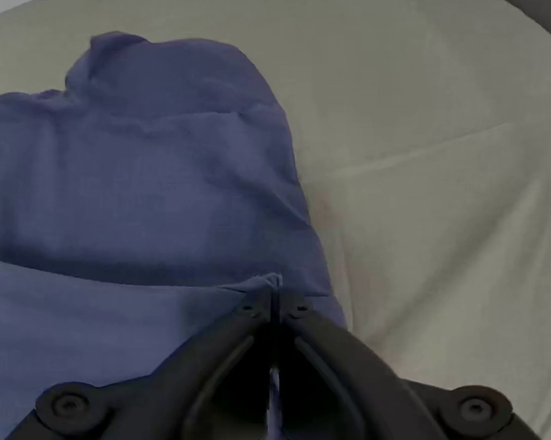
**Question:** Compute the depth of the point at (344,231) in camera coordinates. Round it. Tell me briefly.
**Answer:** From the lens, the point at (344,231) is about 17 centimetres away.

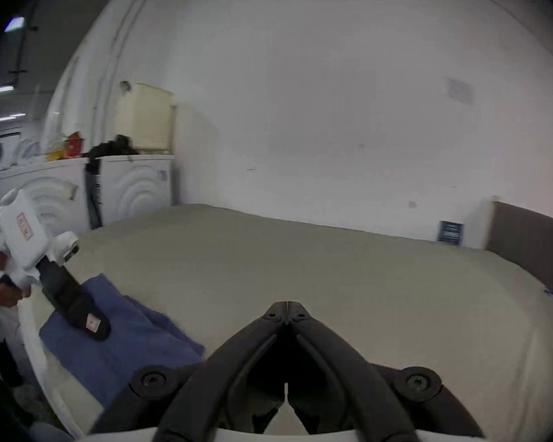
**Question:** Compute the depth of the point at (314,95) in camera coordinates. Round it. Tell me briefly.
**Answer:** From the lens, the point at (314,95) is about 92 centimetres away.

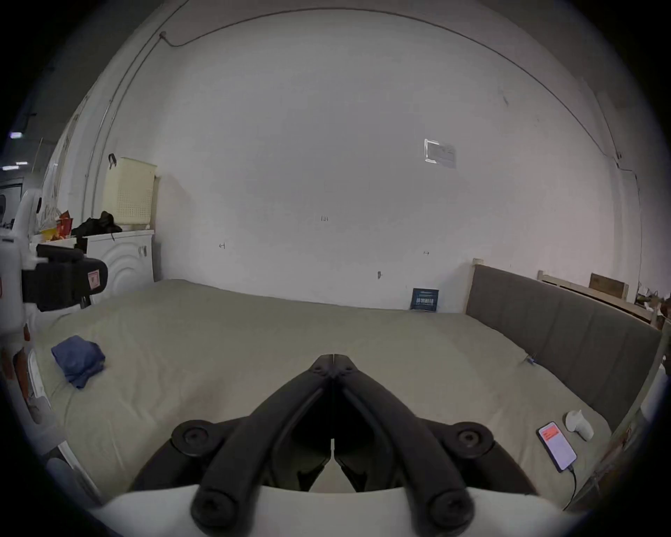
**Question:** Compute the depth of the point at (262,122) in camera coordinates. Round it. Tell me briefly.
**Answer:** From the lens, the point at (262,122) is about 96 centimetres away.

